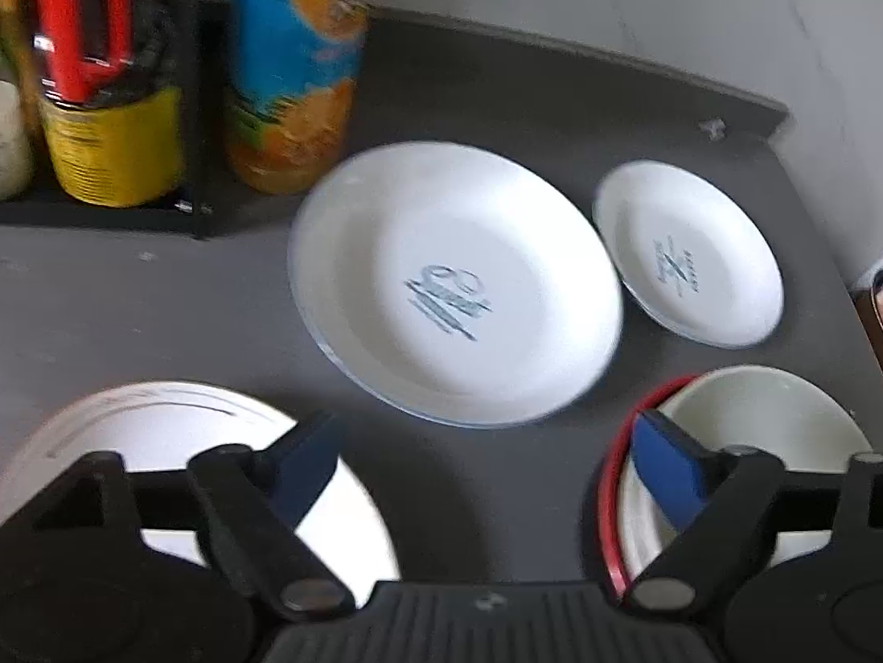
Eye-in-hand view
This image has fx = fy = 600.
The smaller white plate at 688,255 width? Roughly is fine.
18 cm.
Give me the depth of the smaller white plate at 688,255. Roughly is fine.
47 cm.
